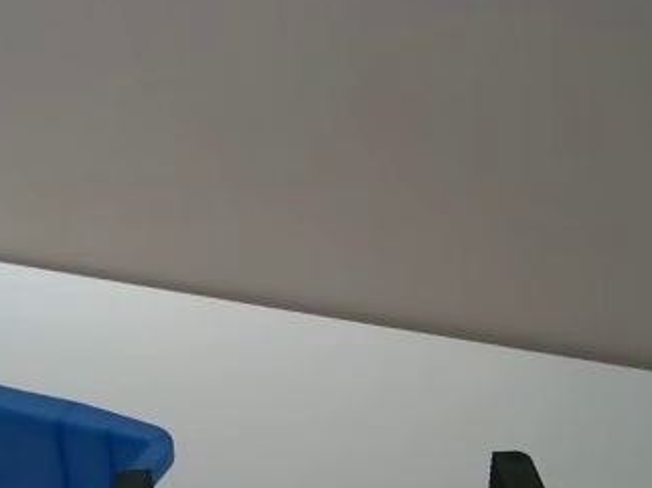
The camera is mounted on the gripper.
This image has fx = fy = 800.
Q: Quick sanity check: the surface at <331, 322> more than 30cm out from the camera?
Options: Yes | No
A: Yes
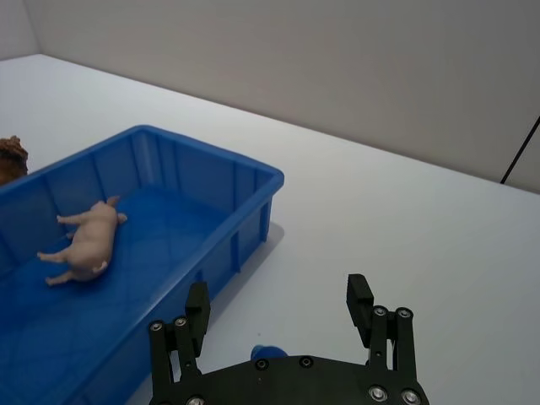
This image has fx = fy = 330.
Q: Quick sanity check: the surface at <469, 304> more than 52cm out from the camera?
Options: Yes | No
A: No
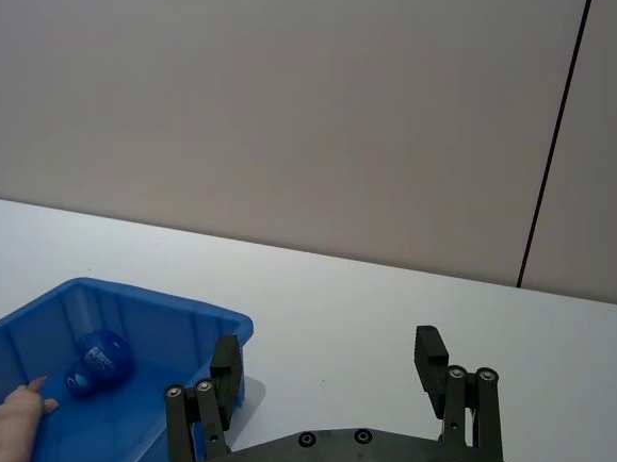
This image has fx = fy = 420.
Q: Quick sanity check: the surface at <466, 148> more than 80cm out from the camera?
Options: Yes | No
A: No
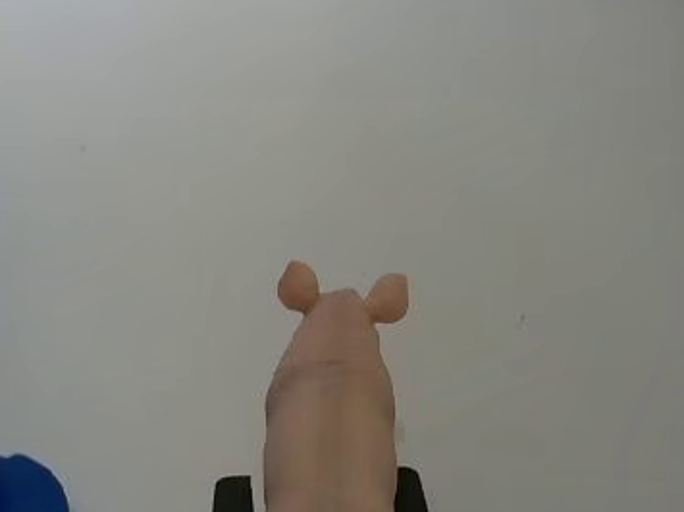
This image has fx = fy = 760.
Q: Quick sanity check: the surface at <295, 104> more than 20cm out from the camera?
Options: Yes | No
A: Yes
